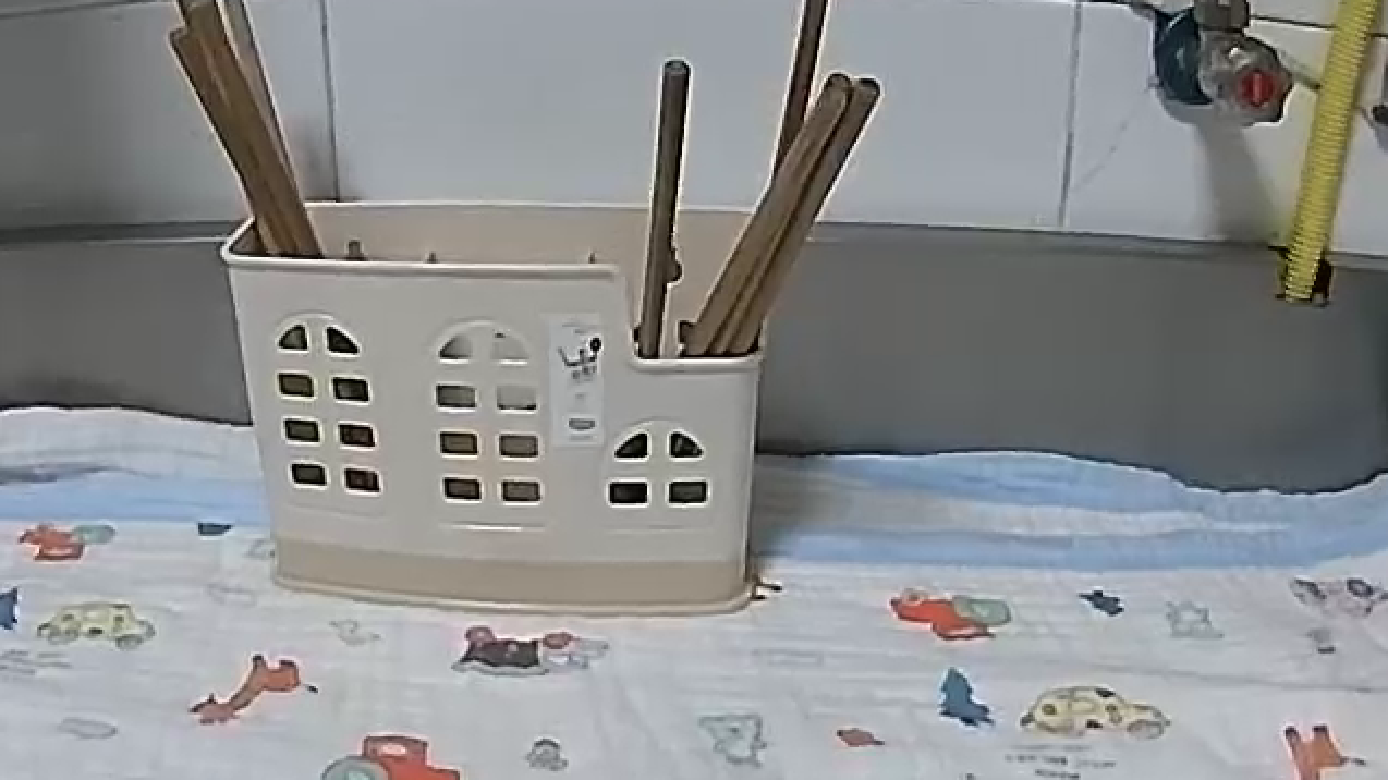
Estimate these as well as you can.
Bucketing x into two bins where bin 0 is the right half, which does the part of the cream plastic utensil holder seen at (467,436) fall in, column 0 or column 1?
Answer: column 1
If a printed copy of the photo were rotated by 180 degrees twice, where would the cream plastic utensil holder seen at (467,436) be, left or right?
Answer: left
